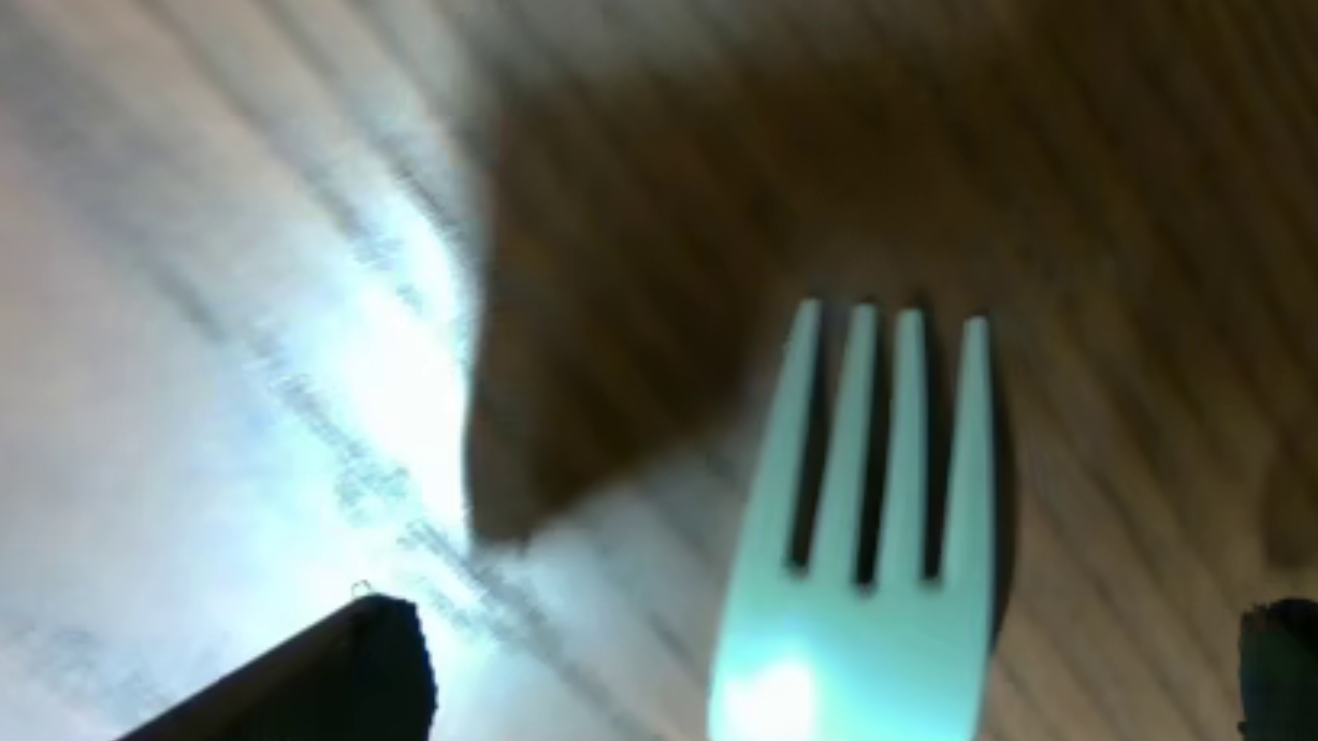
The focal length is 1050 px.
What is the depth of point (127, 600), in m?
0.109
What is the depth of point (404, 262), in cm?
9.6
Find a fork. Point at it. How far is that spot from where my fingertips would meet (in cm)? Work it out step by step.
Where the fingertips would meet: pixel (807, 655), depth ≈ 9.5 cm
Fork: pixel (849, 681), depth ≈ 9.8 cm
Ahead = object depth − fingertip depth = 9.8 − 9.5 = 0.3 cm
Right of the fingertips ≈ 0.4 cm
Down from the fingertips ≈ 0.3 cm
Distance = √(ahead² + right² + down²) = √(0.3² + 0.4² + 0.3²) = 0.6 cm
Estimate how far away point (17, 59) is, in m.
0.091
